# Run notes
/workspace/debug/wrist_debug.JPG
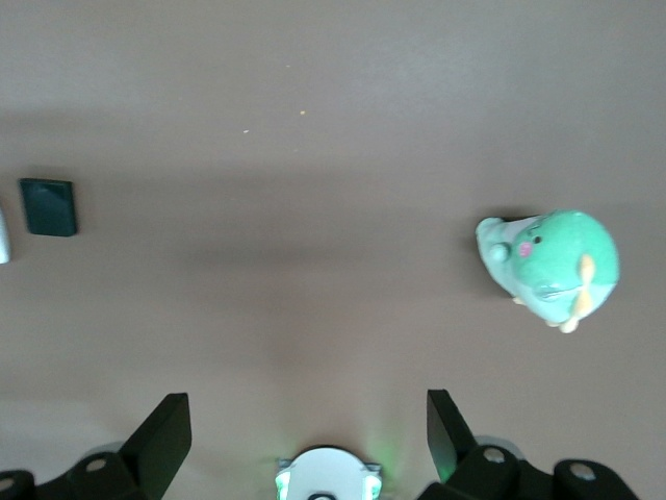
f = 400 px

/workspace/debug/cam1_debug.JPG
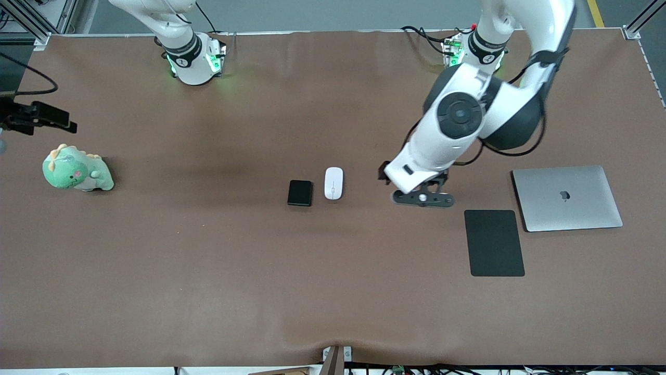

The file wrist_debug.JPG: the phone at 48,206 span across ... 7.5 centimetres
